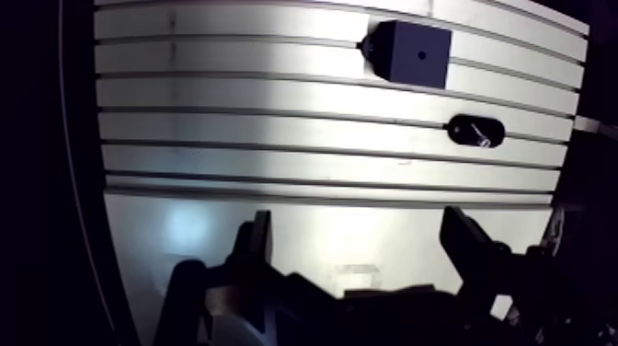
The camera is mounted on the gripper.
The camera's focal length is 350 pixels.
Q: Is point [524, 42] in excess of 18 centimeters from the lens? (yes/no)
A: Yes.
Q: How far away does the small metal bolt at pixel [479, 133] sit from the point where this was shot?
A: 46.2 centimeters.
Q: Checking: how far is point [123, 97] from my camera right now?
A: 45.3 centimeters.
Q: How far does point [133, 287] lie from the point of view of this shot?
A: 56.7 centimeters.
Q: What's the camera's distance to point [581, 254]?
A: 188.1 centimeters.
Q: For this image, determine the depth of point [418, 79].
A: 39.0 centimeters.
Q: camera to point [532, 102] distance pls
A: 47.3 centimeters.
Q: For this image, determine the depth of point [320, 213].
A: 52.4 centimeters.
